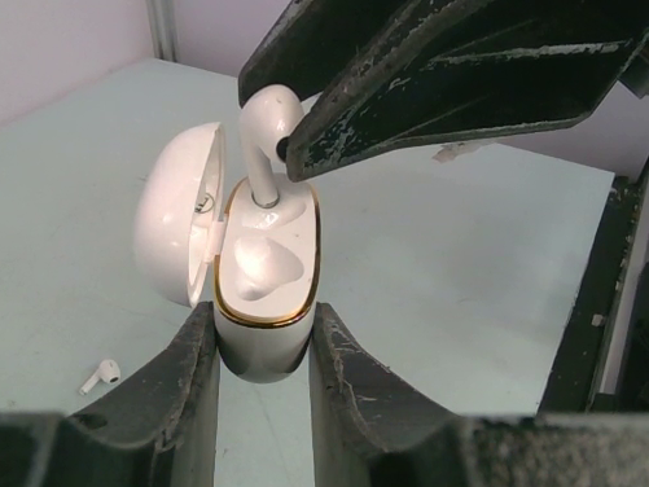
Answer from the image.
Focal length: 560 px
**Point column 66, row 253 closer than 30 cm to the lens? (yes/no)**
No.

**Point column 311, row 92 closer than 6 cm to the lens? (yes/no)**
No.

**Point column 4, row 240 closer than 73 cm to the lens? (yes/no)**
Yes.

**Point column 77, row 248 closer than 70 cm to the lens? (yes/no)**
Yes.

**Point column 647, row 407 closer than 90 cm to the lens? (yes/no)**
Yes.

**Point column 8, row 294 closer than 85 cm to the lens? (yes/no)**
Yes.

